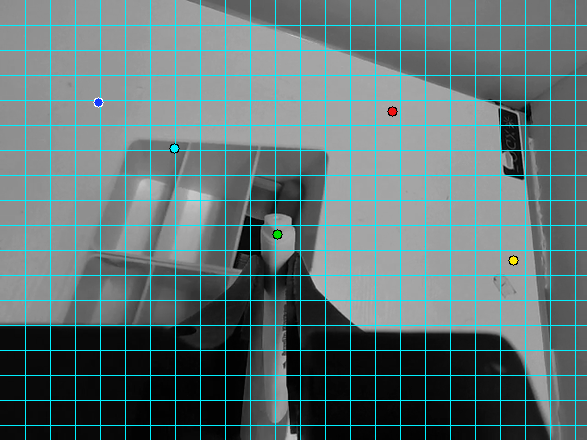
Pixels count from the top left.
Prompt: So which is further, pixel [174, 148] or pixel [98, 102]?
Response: Pixel [98, 102]

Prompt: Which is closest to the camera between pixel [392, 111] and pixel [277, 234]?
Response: Pixel [277, 234]

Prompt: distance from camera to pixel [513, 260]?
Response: Around 442 mm

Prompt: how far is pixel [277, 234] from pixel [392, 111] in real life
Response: Around 382 mm

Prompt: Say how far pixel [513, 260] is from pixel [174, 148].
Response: Around 413 mm

